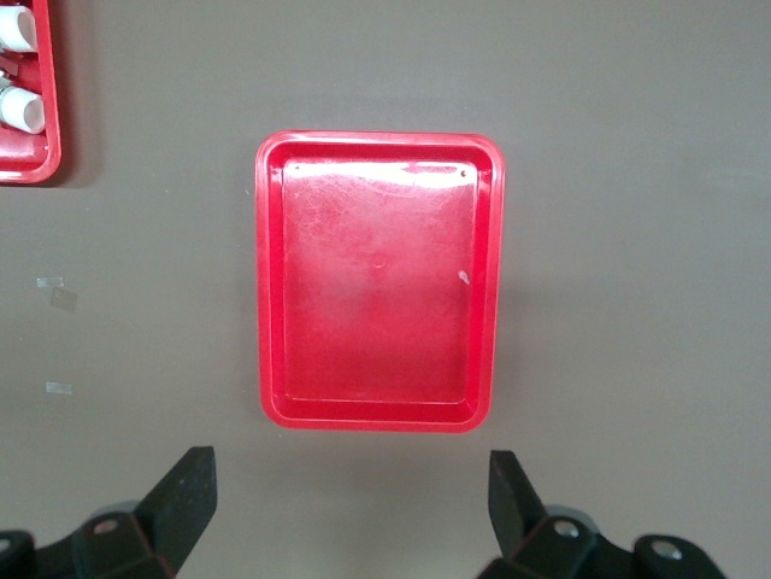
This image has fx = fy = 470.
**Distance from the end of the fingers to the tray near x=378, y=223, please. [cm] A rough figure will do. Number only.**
39

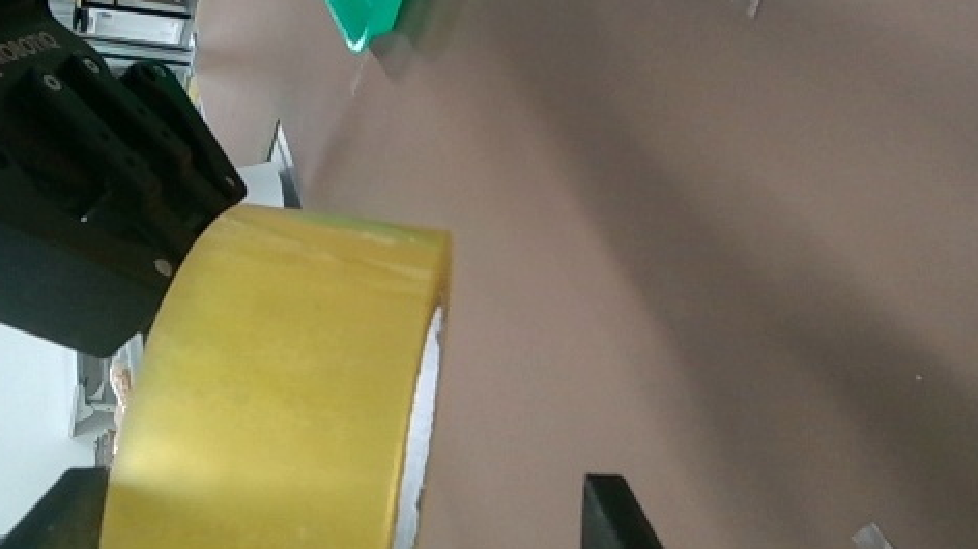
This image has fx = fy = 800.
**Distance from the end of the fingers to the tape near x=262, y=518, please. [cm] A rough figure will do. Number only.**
3

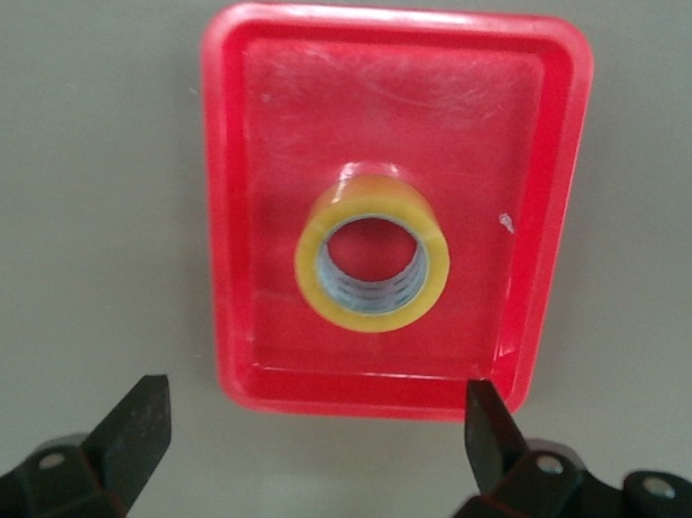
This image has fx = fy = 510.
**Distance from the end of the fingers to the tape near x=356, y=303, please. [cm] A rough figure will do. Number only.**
23

